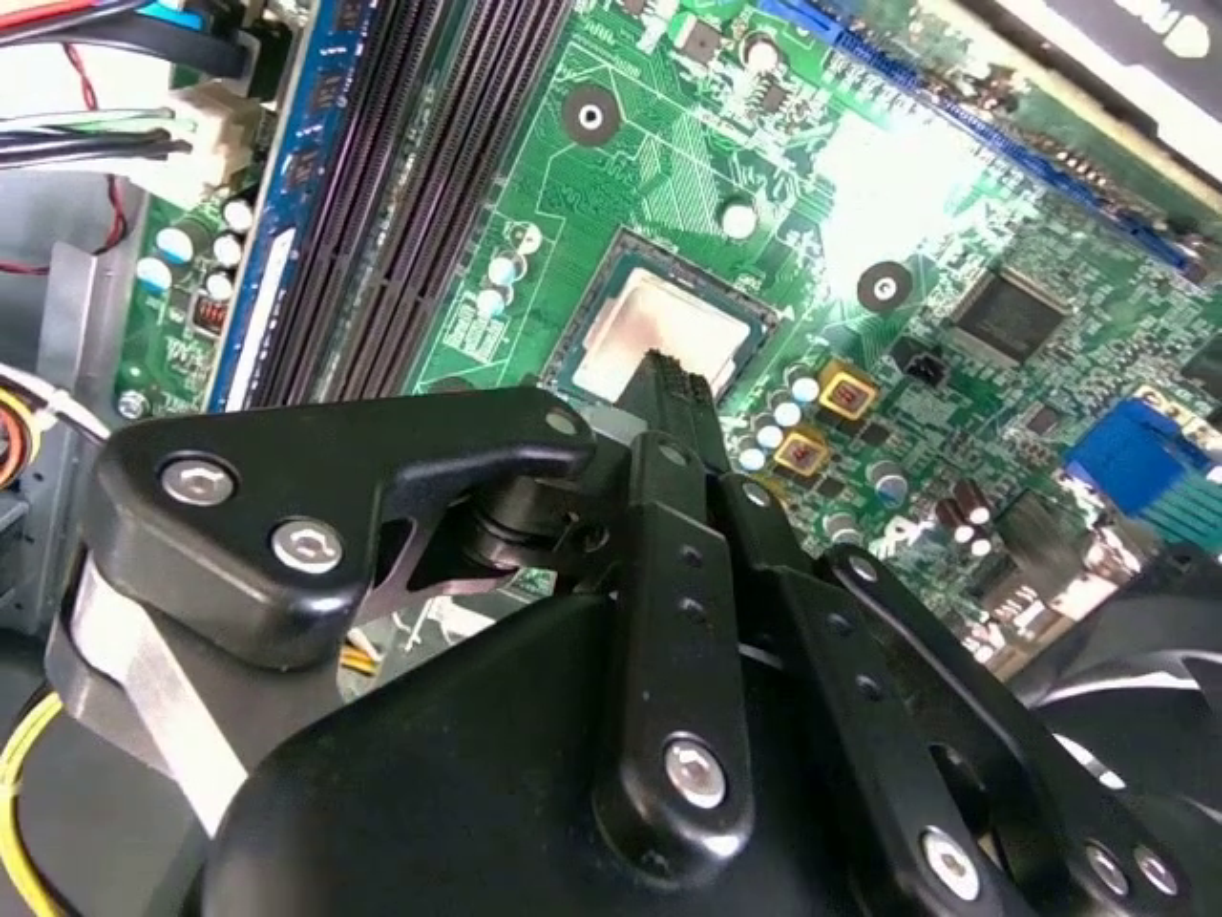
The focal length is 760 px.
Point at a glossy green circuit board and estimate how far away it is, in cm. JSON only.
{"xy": [854, 180], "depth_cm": 16.0}
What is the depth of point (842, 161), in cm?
15.8
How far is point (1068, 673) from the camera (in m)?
0.157
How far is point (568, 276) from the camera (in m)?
0.174
